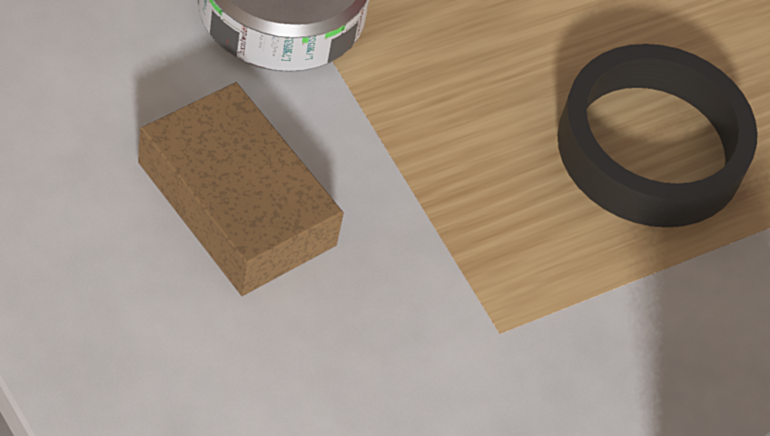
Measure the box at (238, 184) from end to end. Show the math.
Physical size ≈ 9.2 cm
Endpoints: (180, 109), (300, 264)
Apparent size = sqrt((300 - 180)^2 + (264 - 109)^2) = 196 px
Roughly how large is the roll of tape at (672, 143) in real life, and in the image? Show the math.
Physical size ≈ 9.3 cm
Endpoints: (569, 92), (742, 178)
Apparent size = sqrt((742 - 569)^2 + (178 - 92)^2) = 193 px
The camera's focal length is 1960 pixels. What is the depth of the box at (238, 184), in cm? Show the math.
Depth = focal length * physical size / apparent size = 1960 * 9.2 / 196 = 92.0 cm
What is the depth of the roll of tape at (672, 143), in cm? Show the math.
Depth = focal length * physical size / apparent size = 1960 * 9.3 / 193 = 94.4 cm
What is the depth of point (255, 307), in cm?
89.0
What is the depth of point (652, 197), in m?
0.927
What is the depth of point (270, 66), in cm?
96.0
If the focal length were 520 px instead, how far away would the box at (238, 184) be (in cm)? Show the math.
Depth = focal length * physical size / apparent size = 520 * 9.2 / 196 = 24.4 cm
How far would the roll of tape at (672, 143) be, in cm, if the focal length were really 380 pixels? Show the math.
Depth = focal length * physical size / apparent size = 380 * 9.3 / 193 = 18.3 cm
